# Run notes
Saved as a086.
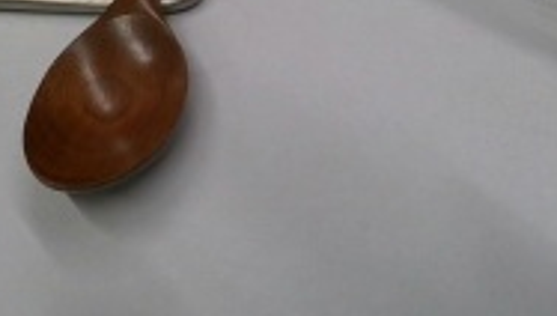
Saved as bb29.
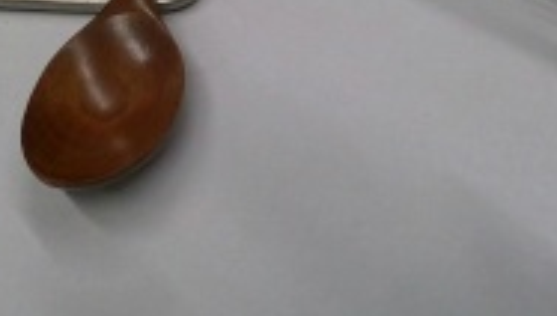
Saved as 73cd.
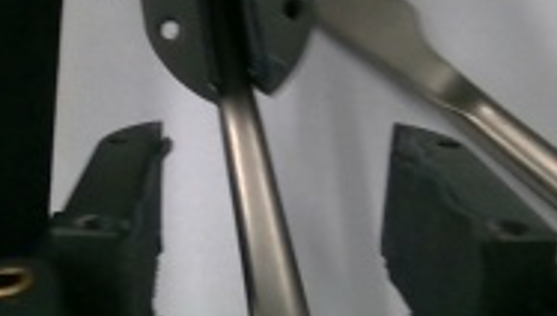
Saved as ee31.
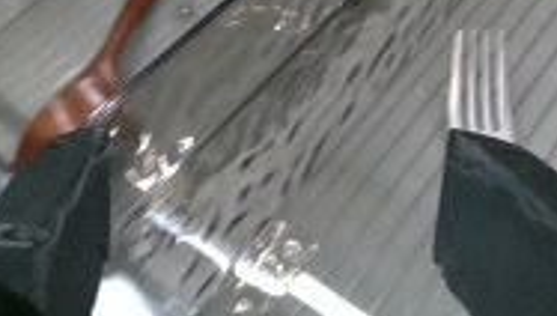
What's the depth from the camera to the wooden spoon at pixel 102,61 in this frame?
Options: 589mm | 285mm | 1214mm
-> 285mm
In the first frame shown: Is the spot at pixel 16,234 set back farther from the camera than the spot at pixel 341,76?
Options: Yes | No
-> No
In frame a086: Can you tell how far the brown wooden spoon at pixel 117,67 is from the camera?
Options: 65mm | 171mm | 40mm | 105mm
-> 171mm
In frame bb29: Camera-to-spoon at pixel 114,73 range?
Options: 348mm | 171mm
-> 171mm
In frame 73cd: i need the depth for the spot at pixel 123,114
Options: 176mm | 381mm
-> 176mm
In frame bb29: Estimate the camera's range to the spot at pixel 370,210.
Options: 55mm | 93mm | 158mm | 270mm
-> 158mm
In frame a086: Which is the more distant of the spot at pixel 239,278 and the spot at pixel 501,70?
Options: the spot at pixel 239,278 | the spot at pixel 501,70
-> the spot at pixel 501,70
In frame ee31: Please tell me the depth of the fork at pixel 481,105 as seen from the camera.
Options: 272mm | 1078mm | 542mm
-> 272mm
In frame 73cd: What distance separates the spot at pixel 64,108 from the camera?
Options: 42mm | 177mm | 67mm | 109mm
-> 177mm
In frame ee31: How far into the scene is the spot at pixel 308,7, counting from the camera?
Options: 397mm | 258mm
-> 258mm
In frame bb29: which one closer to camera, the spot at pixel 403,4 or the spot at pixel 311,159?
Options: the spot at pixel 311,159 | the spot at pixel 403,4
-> the spot at pixel 311,159
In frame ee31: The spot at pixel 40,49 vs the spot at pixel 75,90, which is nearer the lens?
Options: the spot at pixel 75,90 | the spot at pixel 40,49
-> the spot at pixel 75,90
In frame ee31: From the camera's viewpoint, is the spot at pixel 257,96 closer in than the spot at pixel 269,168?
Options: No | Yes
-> Yes
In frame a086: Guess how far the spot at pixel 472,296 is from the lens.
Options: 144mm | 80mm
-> 144mm
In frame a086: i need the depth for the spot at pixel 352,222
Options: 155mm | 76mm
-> 155mm
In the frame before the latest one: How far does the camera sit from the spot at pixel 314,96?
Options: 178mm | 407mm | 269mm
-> 178mm
